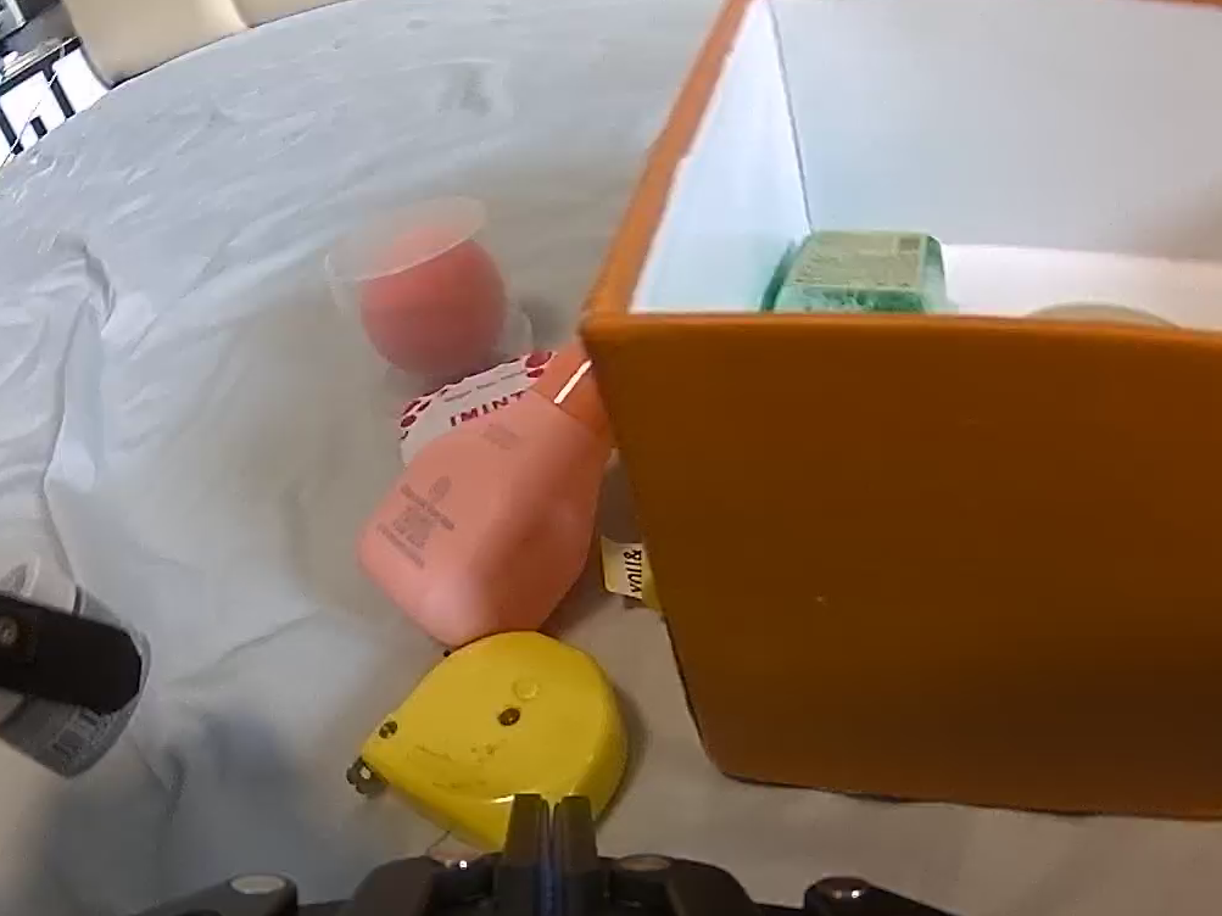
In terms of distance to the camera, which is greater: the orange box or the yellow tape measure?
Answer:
The yellow tape measure, by depth.
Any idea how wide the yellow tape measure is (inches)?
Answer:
Best guess: 2.1 in.
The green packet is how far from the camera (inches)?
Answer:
Depth: 8.8 in.
